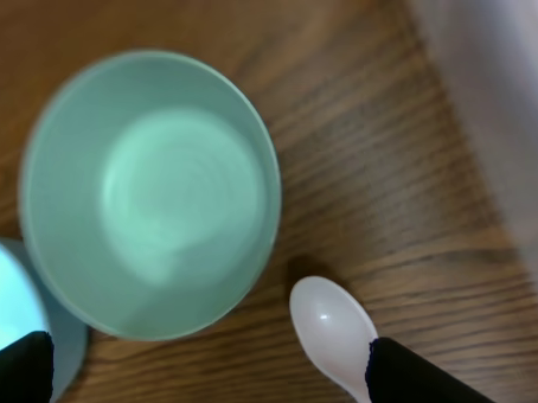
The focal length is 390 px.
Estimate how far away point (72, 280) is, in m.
0.18
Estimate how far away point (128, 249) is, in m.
0.21
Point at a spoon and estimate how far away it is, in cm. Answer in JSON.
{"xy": [337, 333], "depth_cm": 17.4}
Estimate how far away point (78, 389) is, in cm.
22.9
